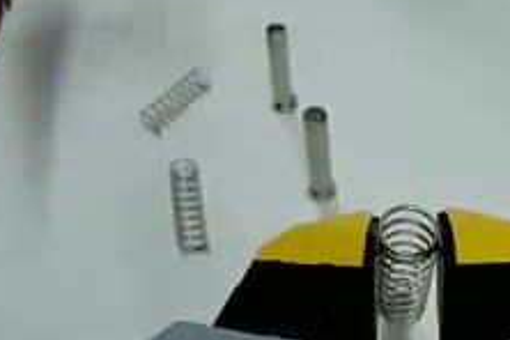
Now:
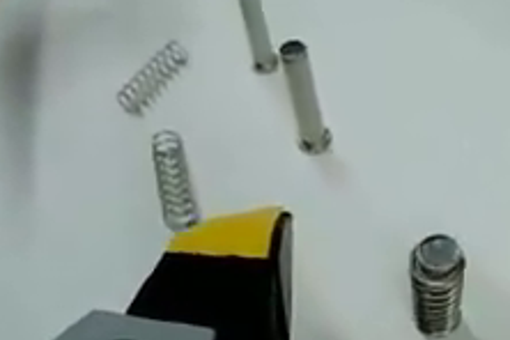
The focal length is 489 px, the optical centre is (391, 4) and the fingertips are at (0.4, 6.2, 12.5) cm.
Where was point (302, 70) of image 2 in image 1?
[320, 133]
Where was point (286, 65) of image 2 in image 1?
[305, 129]
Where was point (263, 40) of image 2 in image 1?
[284, 82]
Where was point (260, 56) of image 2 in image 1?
[280, 97]
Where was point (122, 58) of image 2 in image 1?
[147, 76]
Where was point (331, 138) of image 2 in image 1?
[336, 191]
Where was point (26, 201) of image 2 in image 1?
[41, 203]
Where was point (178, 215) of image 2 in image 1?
[190, 240]
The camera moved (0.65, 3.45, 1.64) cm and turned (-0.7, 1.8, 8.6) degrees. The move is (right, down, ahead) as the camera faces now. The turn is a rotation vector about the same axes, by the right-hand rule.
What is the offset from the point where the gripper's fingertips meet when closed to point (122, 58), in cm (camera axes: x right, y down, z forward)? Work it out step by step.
Same point in image 1: (147, 76)
Lens distortion: too large to triangulate
Depth by eye ≈ 28.9 cm
Right of the camera ≈ -17.8 cm
Down from the camera ≈ 3.6 cm
From the fingertips = (right, down, depth) - fingertips = (-17.8, 3.6, 28.9) - (0.4, 6.2, 12.5) = (-18.2, -2.6, 16.4) cm
Between the fingers? no
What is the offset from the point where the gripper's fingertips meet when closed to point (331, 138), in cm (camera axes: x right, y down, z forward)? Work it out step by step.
Same point in image 1: (336, 191)
Lens distortion: too large to triangulate
Depth by eye ≈ 22.7 cm
Right of the camera ≈ -2.8 cm
Down from the camera ≈ 6.5 cm
From the fingertips = (right, down, depth) - fingertips = (-2.8, 6.5, 22.7) - (0.4, 6.2, 12.5) = (-3.2, 0.3, 10.2) cm
Between the fingers? no
